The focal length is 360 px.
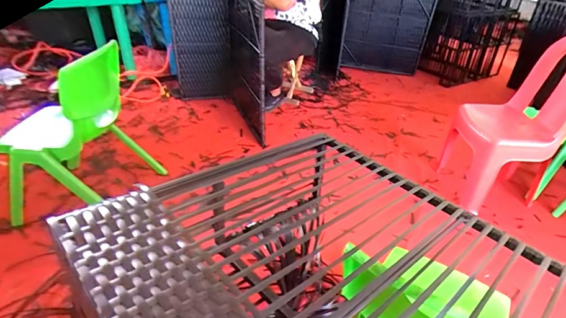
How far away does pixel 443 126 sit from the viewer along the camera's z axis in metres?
1.92

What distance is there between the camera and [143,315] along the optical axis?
0.36m

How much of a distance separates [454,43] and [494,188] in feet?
4.89

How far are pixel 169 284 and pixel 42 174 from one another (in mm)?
1166

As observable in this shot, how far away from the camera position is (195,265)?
0.42 metres

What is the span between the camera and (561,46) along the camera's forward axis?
4.047 feet

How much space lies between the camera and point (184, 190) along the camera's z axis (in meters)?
0.55

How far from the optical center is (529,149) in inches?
44.17

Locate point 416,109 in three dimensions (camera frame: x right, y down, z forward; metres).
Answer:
(0.823, -0.304, 2.122)

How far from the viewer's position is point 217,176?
580 mm

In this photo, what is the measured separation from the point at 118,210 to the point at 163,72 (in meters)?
2.06

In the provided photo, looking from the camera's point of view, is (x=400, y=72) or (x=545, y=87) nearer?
(x=545, y=87)

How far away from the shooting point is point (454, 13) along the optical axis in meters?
2.33

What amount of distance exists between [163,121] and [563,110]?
1.78 m

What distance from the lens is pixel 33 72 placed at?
2295 millimetres

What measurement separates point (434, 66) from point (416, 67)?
0.531 ft

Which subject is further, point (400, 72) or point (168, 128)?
point (400, 72)

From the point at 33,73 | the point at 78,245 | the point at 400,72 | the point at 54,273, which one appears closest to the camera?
the point at 78,245

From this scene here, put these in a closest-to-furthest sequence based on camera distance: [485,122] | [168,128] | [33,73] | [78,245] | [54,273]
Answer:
[78,245], [54,273], [485,122], [168,128], [33,73]

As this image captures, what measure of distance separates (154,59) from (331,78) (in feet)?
3.84

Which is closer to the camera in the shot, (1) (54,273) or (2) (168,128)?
(1) (54,273)

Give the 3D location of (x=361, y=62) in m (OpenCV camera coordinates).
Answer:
(0.571, -0.692, 2.543)

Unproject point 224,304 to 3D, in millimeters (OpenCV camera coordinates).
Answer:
(-58, 151, 377)
